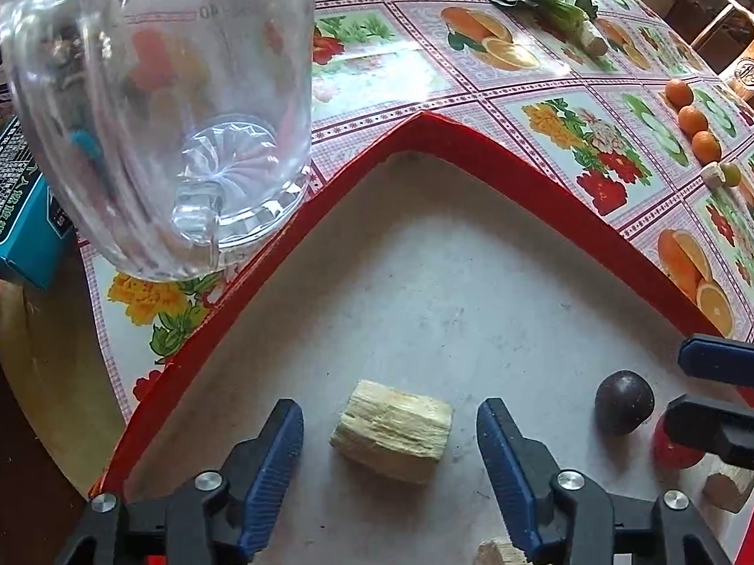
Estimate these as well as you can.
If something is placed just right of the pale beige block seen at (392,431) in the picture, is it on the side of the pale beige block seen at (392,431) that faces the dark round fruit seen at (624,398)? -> Yes
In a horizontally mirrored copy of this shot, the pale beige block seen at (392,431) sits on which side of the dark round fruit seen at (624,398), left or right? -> Right
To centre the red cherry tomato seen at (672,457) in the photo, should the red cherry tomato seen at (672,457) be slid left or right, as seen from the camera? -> Left
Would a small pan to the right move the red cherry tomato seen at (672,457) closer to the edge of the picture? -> No
